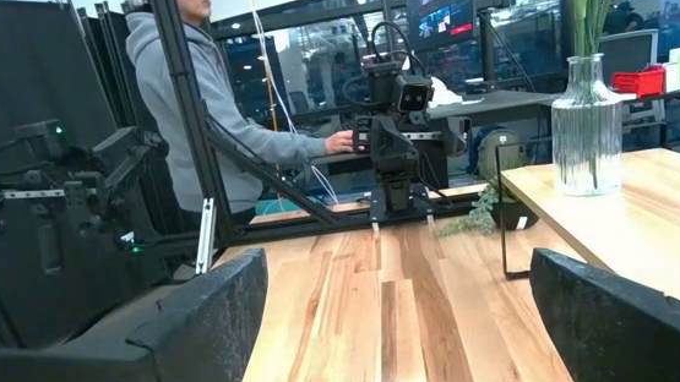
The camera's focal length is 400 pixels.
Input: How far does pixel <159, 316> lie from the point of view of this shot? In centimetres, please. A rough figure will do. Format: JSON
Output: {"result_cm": 7}
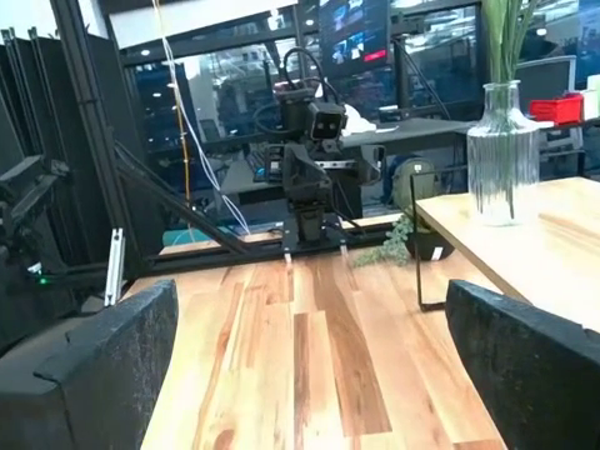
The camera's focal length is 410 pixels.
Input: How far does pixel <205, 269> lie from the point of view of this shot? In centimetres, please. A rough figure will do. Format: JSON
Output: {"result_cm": 79}
